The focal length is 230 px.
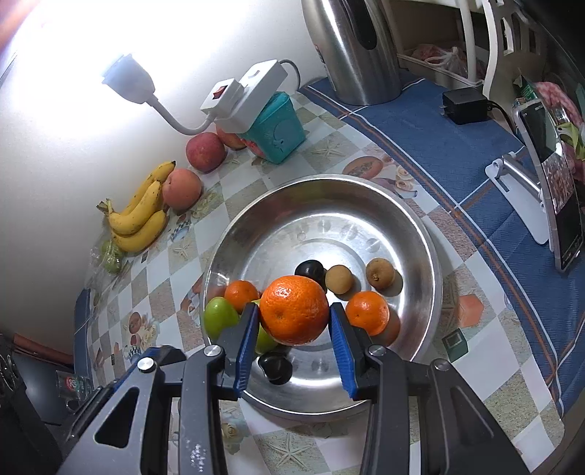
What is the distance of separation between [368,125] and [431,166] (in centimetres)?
11.6

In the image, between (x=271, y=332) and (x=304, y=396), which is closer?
(x=271, y=332)

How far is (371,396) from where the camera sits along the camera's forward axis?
6.5 cm

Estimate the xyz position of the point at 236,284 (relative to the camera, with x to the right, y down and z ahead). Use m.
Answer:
(-0.056, 0.034, 0.221)

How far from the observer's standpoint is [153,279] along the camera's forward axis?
333 millimetres

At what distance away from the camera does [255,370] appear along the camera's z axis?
0.655ft

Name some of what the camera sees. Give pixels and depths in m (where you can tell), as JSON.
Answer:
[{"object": "steel bowl", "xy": [431, 256], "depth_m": 0.150}, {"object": "large orange", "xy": [294, 310], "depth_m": 0.108}, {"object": "black charger", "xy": [464, 106]}, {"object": "stand", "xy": [523, 208]}]

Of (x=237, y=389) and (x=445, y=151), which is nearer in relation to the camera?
(x=237, y=389)

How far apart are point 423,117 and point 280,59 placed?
303mm

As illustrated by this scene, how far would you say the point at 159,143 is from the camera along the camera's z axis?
1.236 ft

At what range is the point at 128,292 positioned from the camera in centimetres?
36.4

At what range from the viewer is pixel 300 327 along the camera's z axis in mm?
108

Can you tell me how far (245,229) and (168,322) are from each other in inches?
7.33

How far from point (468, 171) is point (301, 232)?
21.7 cm

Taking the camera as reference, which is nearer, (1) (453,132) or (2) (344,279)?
(2) (344,279)

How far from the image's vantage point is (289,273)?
0.237 m

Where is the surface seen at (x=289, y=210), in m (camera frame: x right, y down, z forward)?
(-0.002, -0.047, 0.253)

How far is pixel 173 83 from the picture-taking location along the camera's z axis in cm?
30.0
